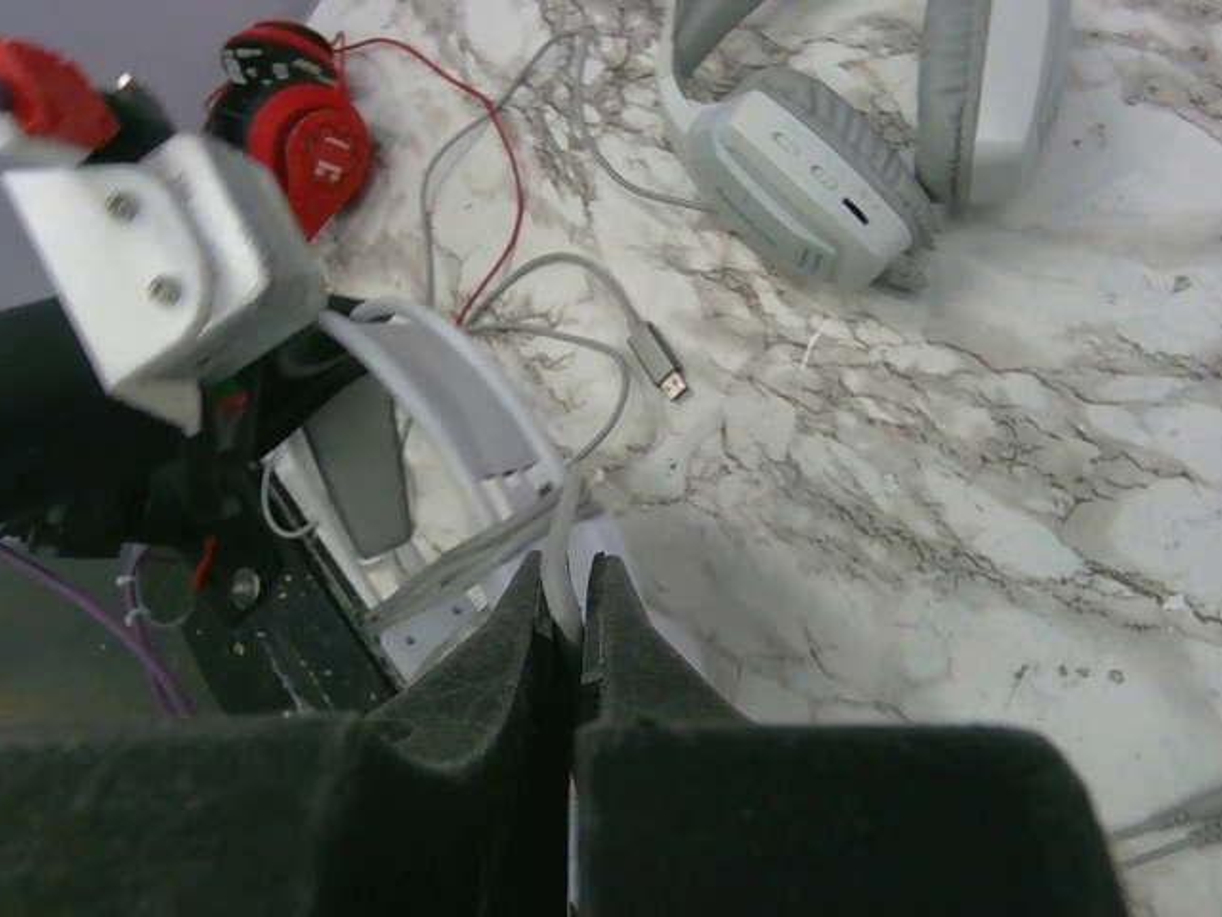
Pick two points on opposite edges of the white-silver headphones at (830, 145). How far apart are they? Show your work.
True size ≈ 16.1 cm
Edge pixels: (673, 145), (1039, 145)
Apparent size = 1039 - 673 = 366 px
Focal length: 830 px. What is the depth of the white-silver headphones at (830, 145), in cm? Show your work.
Depth = focal length × true size / apparent size = 830 × 16.1 / 366 = 36.5 cm
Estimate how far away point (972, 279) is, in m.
0.391
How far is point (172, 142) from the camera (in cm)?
17.0
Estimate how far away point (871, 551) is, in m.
0.395
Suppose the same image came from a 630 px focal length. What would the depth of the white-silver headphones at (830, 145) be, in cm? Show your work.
Depth = focal length × true size / apparent size = 630 × 16.1 / 366 = 27.7 cm
